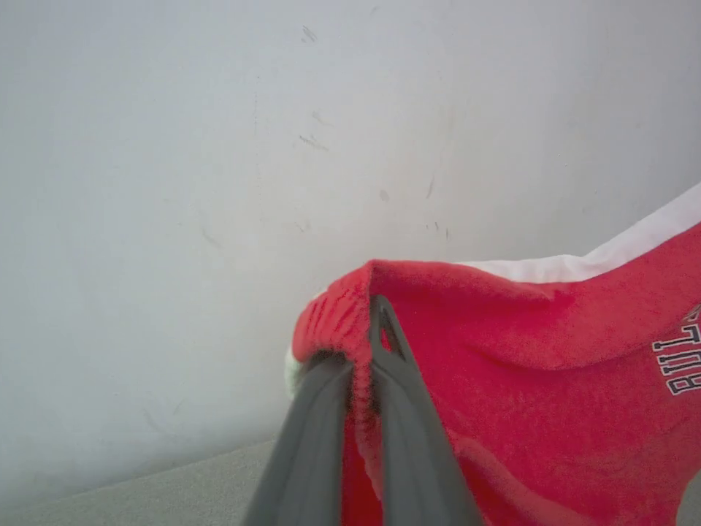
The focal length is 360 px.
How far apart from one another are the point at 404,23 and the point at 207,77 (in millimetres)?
191

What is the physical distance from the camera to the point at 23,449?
17.32 inches

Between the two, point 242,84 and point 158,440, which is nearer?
point 242,84

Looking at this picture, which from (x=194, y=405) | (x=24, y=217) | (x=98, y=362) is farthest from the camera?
(x=194, y=405)

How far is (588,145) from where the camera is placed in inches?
17.26

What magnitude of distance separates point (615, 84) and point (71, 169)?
0.590 m

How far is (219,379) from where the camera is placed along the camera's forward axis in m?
0.467

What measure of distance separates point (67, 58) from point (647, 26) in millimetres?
599

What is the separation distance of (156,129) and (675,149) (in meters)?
0.666

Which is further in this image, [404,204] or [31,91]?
[404,204]

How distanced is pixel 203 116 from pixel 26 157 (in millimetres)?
148

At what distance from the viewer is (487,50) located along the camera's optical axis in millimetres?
357

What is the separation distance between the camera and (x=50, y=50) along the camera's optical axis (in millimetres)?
278

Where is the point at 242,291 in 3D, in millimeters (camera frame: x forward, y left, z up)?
(416, 123, -31)

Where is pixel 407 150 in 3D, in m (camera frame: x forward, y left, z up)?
(0.385, -0.061, 0.122)

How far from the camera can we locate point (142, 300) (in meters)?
0.393

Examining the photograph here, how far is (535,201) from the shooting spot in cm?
46.0

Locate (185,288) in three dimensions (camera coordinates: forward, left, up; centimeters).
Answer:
(39.9, 17.8, -2.8)

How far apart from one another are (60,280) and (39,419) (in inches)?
7.93

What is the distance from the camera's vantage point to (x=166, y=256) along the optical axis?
1.235 ft

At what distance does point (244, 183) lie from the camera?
360mm

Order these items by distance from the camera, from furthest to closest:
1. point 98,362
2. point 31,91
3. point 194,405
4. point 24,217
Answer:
1. point 194,405
2. point 98,362
3. point 24,217
4. point 31,91
